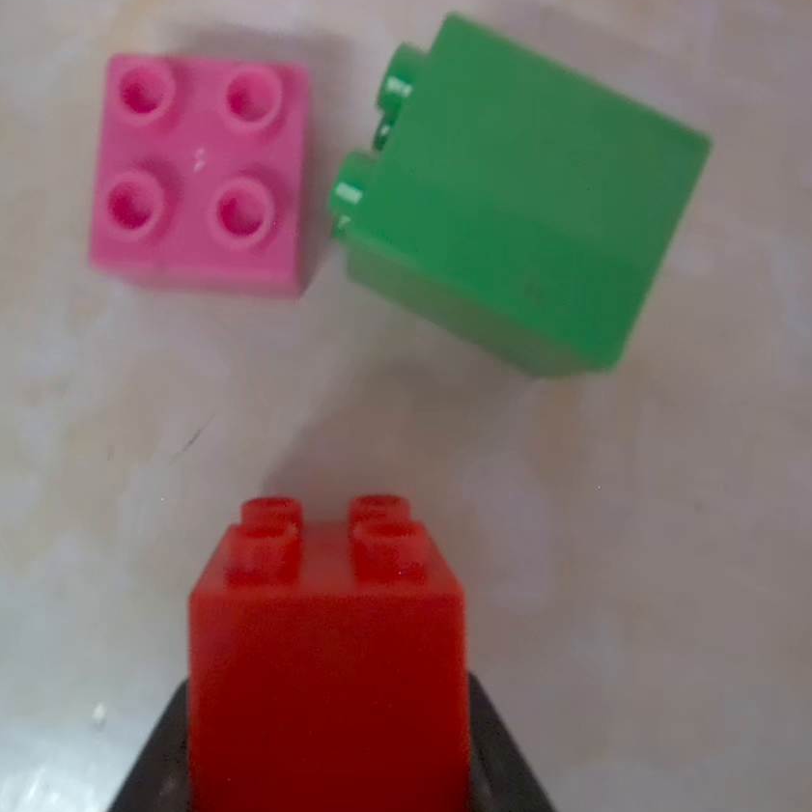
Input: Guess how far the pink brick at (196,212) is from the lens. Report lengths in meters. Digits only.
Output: 0.099
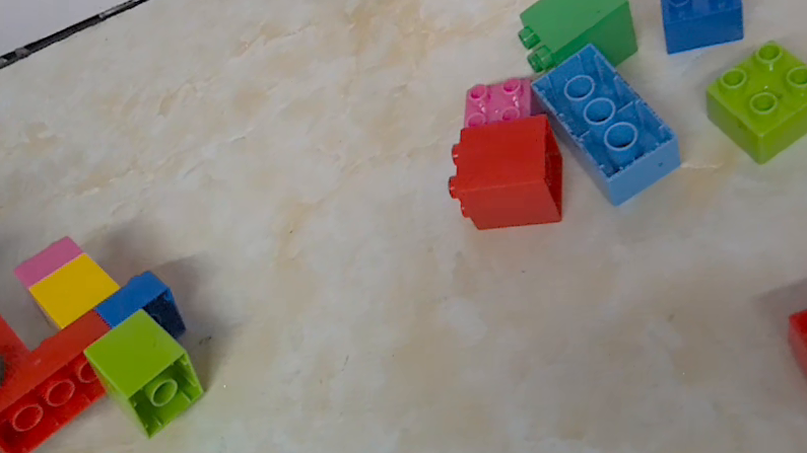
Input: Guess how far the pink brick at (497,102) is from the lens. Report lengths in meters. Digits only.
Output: 0.320
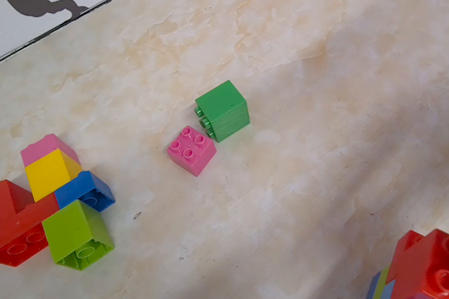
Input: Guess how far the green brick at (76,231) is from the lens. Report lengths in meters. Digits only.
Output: 0.223
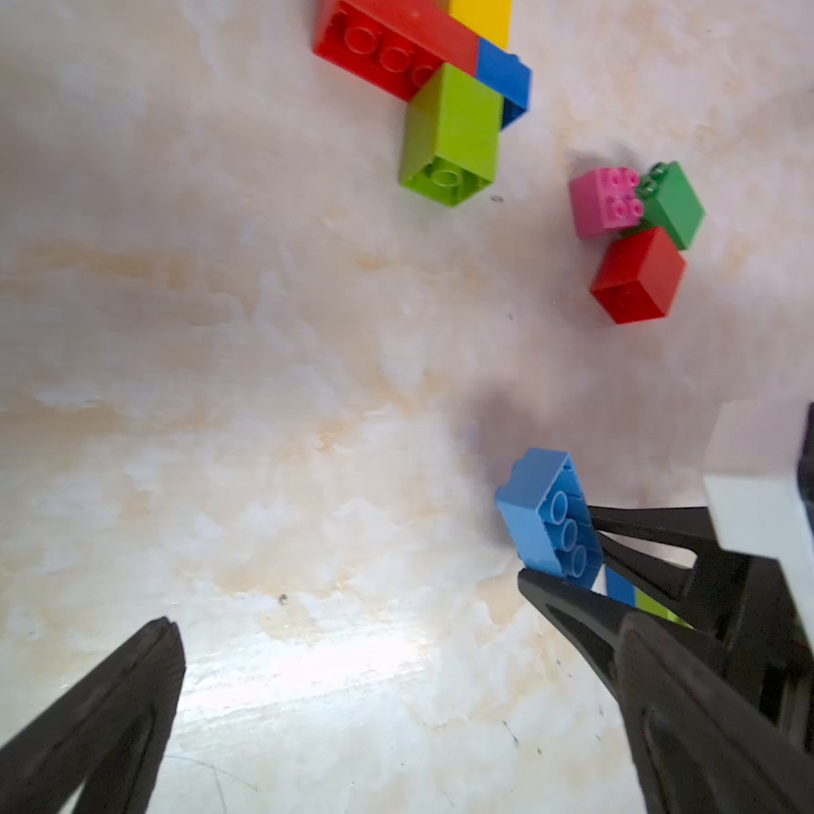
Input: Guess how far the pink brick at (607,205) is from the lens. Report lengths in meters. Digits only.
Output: 0.255
